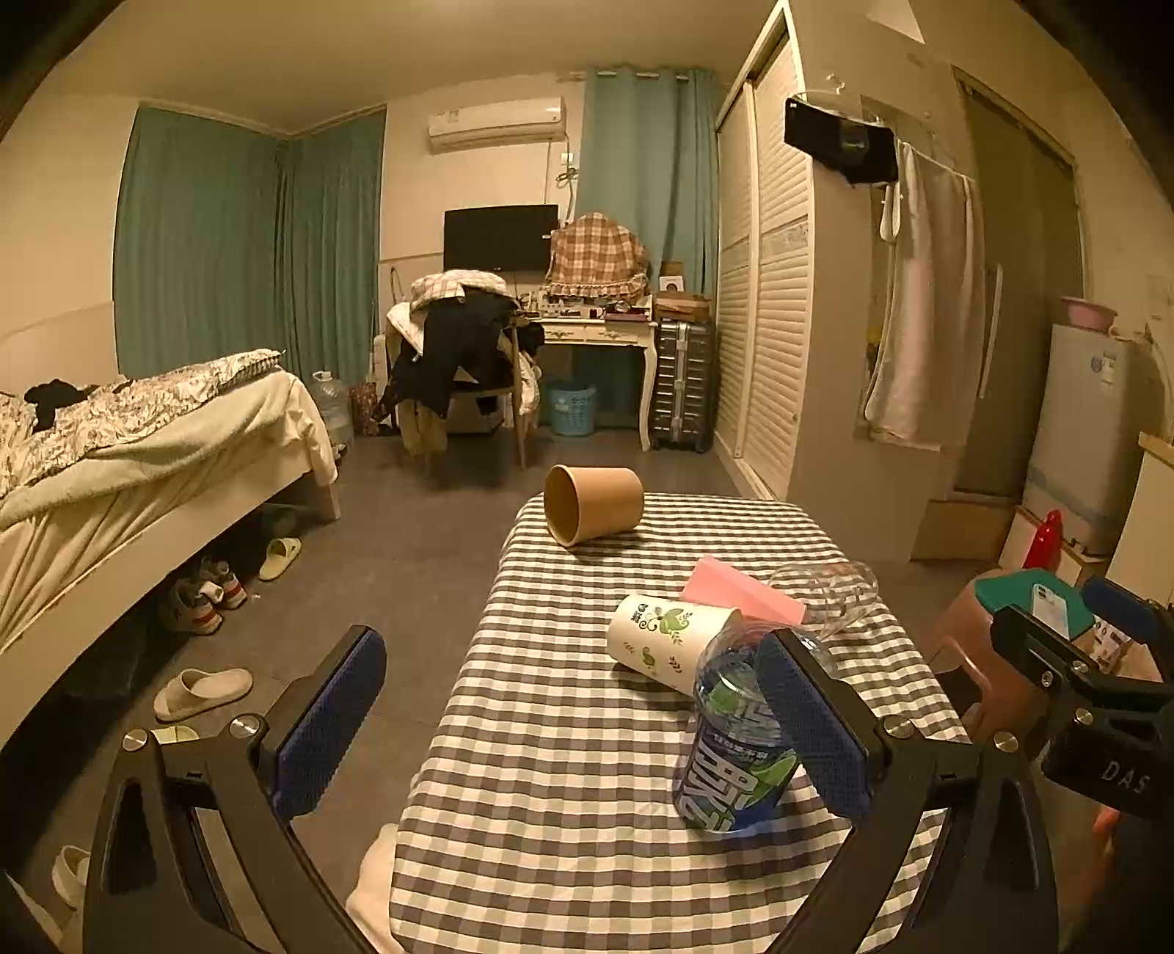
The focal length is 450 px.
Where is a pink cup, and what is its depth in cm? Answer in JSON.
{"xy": [742, 591], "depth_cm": 31.8}
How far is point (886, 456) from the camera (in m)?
1.213
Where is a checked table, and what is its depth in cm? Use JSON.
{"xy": [558, 771], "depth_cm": 23.7}
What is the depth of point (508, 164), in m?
2.261
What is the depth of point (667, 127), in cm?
201.5
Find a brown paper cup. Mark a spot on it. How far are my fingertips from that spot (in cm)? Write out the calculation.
Where the fingertips would meet: pixel (569, 620), depth ≈ 13.1 cm
Brown paper cup: pixel (593, 505), depth ≈ 46.4 cm
Ahead = object depth - fingertip depth = 46.4 - 13.1 = 33.3 cm
Right of the fingertips ≈ 2.4 cm
Down from the fingertips ≈ -3.2 cm
Total distance = √(ahead² + right² + down²) = √(33.3² + 2.4² + (-3.2)²) = 33.5 cm
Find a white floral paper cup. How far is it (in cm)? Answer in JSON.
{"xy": [672, 641], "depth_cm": 27.7}
